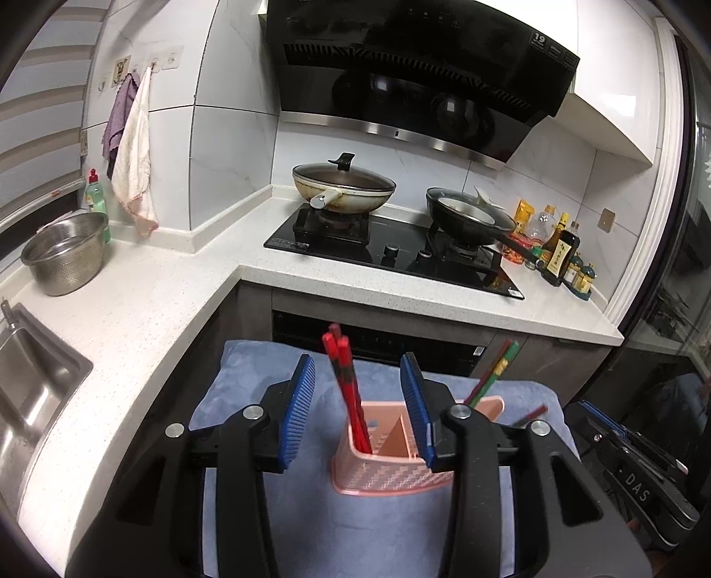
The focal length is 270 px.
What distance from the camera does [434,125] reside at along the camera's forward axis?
82.0 cm

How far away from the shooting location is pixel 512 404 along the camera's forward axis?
44.7 cm

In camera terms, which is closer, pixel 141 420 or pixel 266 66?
pixel 141 420

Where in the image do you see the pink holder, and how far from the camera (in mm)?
[385,471], 230 mm

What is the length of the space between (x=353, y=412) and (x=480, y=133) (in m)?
0.988

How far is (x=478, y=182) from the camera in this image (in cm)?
100.2

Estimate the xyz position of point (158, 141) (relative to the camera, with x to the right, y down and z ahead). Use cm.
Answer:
(-46.0, -34.4, 44.2)

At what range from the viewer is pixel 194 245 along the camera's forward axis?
57.5 centimetres

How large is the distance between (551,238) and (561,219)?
0.097 meters

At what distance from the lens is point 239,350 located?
455 millimetres

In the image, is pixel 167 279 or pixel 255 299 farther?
pixel 255 299

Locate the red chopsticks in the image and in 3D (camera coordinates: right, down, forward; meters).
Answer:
[346,383], at (-0.008, 0.078, 0.219)

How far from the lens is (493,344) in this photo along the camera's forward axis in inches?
27.35

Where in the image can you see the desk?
(133, 311)

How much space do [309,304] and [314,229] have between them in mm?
259

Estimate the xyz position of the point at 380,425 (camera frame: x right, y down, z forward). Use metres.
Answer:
(0.027, 0.153, 0.278)

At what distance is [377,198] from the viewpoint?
2.444ft

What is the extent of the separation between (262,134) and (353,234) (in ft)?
1.651

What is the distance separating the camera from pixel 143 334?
350 millimetres

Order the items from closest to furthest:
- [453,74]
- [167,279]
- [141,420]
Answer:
[141,420] → [167,279] → [453,74]
